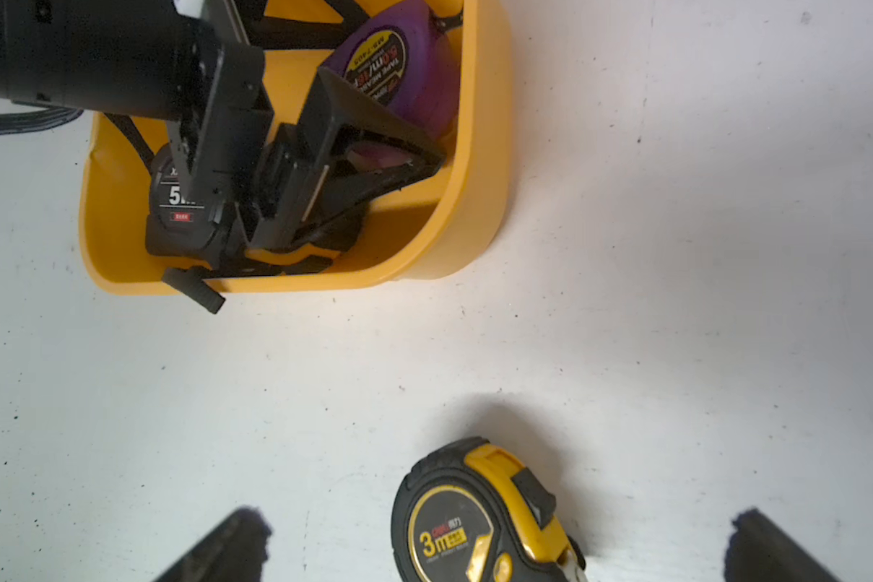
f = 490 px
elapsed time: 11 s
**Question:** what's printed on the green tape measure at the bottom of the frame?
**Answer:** it's black and yellow, not green; it says 3m

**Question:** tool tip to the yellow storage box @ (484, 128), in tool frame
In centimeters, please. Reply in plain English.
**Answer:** 0.2 centimeters left, 4.8 centimeters up and 11.9 centimeters forward.

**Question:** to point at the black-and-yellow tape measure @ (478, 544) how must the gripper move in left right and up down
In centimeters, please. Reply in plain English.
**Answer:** Go 0.4 centimeters left and 7.6 centimeters down.

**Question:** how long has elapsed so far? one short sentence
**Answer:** 11 seconds have elapsed.

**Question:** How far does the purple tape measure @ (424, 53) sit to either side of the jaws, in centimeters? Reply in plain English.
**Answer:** It comes to 3.0 centimeters left.

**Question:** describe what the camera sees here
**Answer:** A black robotic gripper is over a yellow bin with tape measures in it, and another tape measure sits on the white surface below.

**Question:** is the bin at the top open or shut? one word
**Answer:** open

